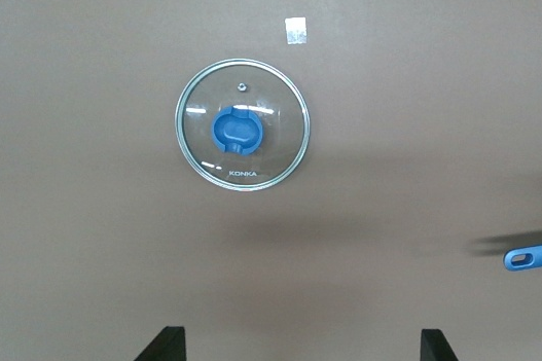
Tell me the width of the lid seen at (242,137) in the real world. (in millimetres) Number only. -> 171
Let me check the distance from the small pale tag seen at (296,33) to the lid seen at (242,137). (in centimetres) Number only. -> 14.8
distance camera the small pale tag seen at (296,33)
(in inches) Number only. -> 19.6
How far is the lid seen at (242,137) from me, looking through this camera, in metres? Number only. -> 0.475
